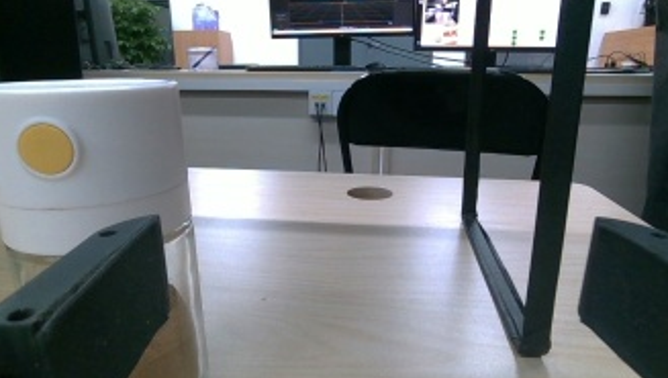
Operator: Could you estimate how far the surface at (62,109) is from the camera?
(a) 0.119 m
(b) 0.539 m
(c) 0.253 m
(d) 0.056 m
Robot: a
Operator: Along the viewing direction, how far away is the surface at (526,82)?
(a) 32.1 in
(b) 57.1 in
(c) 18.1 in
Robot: a
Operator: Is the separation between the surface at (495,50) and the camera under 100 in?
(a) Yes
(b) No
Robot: a
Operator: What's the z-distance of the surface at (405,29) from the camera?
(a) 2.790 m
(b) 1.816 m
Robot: b
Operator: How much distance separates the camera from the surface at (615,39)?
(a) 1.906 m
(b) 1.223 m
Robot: a
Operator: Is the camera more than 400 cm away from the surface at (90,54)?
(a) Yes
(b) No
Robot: b
